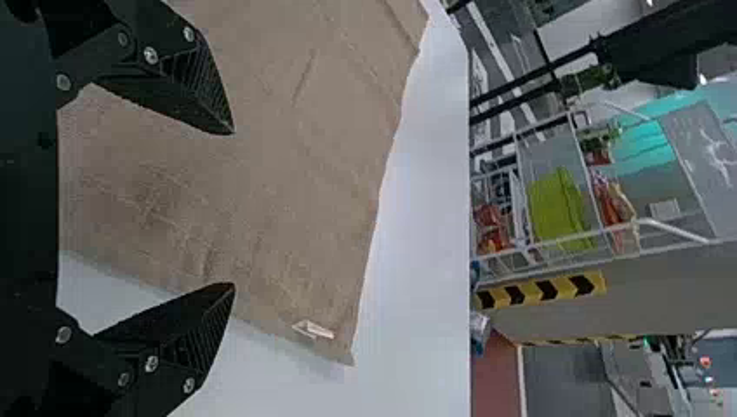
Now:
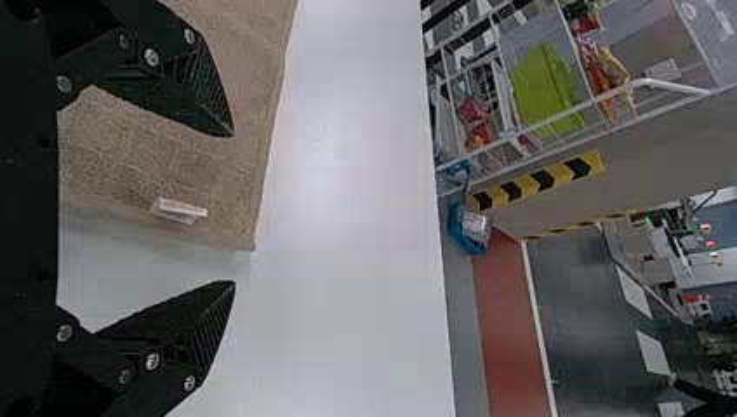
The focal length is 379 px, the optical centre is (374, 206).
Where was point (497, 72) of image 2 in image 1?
[514, 182]
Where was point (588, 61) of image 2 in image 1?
[599, 193]
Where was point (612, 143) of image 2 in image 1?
[616, 267]
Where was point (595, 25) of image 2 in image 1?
[607, 161]
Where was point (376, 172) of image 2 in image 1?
[430, 295]
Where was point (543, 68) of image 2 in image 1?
[558, 191]
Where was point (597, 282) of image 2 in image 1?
[590, 402]
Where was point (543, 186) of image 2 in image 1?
[546, 296]
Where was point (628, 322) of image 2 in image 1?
out of view
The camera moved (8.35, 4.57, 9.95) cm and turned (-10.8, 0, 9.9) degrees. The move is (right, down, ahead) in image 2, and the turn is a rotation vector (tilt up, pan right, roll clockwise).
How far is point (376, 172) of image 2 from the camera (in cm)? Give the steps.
Same point in image 1: (430, 295)
Lens distortion: small
Corrected for the turn = (430, 295) rotated by (10.8, 0, -9.9) degrees = (437, 212)
Shift in x = 437 - 376 = 61 px
Pixels from centre = 437 - 374 = 63 px
Depth = (focal length · move right - pixels from centre · move ahead) / shift = (379 · 8.35 - 63 · 9.95) / 61 = (3164.65 - 626.85) / 61 = 2537.8 / 61 = 41.6 cm
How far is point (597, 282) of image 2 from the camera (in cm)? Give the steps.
Same point in image 1: (590, 402)
Lens distortion: small
Corrected for the turn = (590, 402) rotated by (10.8, 0, -9.9) degrees = (599, 283)
Shift in x = 599 - 597 = 2 px, too small to triangulate
Estimated depth ≈ 456.1 cm
